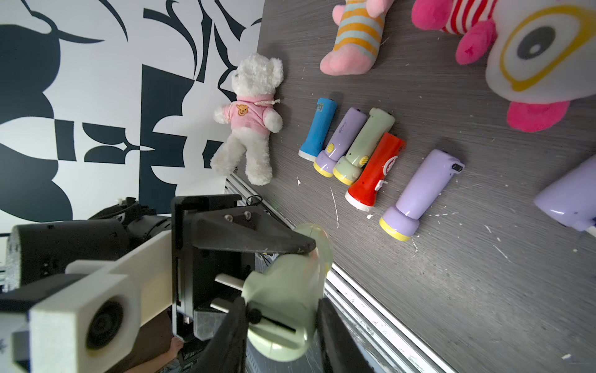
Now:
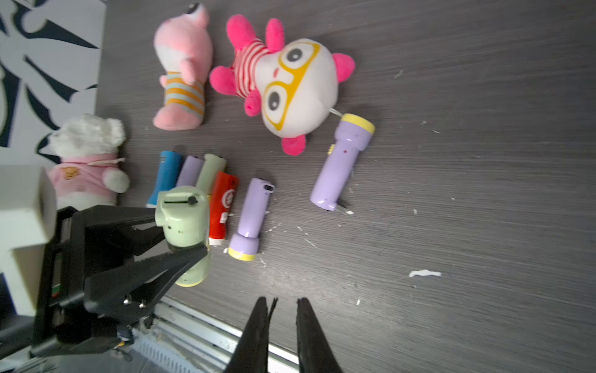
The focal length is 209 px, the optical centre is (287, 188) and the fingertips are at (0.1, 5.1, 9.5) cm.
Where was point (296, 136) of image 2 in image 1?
[551, 103]
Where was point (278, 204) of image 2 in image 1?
[459, 189]
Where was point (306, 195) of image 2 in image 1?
[519, 190]
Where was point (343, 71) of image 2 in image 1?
out of view
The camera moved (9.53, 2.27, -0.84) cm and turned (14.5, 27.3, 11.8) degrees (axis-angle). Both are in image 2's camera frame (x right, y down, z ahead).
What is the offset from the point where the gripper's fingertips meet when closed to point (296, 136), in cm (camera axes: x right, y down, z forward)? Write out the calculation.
In image 1: (551, 103)
Lens distortion: small
Without the rotation = (551, 103) rotated by (-14.5, -27.3, -11.8) degrees = (364, 151)
Disparity in x = 364 - 296 = 68 px
Pixels from centre = 364 - 287 = 77 px
Depth = (focal length × move right - pixels from centre × move ahead) / disparity = (209 × 9.53 - 77 × (-0.84)) / 68 = (1991.77 - (-64.68)) / 68 = 2056.45 / 68 = 30.2 cm
Right of the camera ≈ 1.4 cm
Down from the camera ≈ -6.9 cm
From the fingertips = (right, down, depth) - fingertips = (1.4, -6.9, 30.2) - (0.1, 5.1, 9.5) = (1.3, -12.0, 20.7) cm
Would closing now pinch that exact spot? no
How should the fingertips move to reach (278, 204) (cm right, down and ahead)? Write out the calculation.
In image 1: (459, 189)
Lens distortion: small
Without the rotation = (459, 189) rotated by (-14.5, -27.3, -11.8) degrees = (336, 218)
Disparity in x = 336 - 278 = 58 px
Pixels from centre = 336 - 287 = 49 px
Depth = (focal length × move right - pixels from centre × move ahead) / disparity = (209 × 9.53 - 49 × (-0.84)) / 58 = (1991.77 - (-41.16)) / 58 = 2032.93 / 58 = 35.1 cm
Right of the camera = (x - centre x) × depth / focal length = (278 - 287) × 35.1 / 209 = -1.5 cm
Down from the camera = (y - centre y) × depth / focal length = (204 - 188) × 35.1 / 209 = 2.7 cm
From the fingertips = (right, down, depth) - fingertips = (-1.5, 2.7, 35.1) - (0.1, 5.1, 9.5) = (-1.6, -2.4, 25.6) cm
Would closing now pinch that exact spot? no
